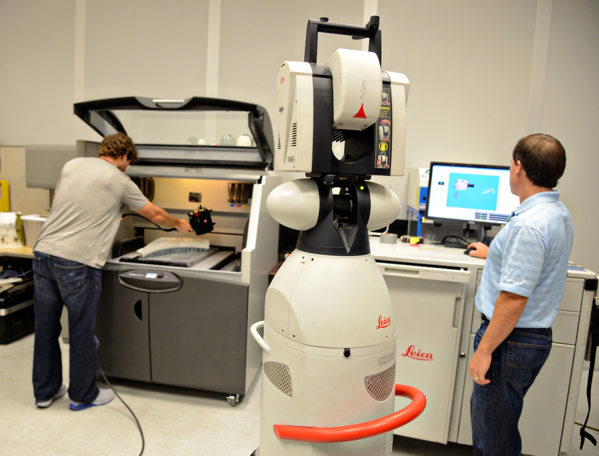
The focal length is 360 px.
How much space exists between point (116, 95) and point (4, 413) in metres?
2.50

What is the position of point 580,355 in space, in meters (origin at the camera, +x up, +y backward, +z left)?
(-0.60, -1.68, -1.32)

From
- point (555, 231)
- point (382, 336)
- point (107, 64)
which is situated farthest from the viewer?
point (107, 64)

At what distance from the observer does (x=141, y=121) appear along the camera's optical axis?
2.49 meters

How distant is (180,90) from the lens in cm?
304

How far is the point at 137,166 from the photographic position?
8.21ft

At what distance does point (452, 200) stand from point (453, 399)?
3.67ft

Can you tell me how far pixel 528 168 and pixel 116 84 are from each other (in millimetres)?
3223

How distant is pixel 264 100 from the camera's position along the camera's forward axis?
2924 millimetres

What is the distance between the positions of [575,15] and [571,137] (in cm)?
83

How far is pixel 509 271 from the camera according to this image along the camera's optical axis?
3.83 feet

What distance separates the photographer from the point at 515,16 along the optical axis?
2.51 m

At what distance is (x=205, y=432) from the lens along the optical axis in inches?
76.2

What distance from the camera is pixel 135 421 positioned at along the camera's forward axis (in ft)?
6.57

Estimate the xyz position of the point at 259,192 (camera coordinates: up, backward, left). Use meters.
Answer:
(0.21, -2.10, 0.23)

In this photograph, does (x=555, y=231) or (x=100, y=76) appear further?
(x=100, y=76)

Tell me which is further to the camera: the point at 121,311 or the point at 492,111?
the point at 492,111

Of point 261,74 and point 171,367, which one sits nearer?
point 171,367

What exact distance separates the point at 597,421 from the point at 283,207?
2581 millimetres

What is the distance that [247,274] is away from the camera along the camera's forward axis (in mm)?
2016

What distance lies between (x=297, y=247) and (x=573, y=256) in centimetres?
269

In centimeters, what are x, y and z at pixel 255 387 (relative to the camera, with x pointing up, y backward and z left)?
(-106, -239, 29)

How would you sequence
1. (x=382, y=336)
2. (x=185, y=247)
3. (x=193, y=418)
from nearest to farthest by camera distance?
(x=382, y=336), (x=193, y=418), (x=185, y=247)
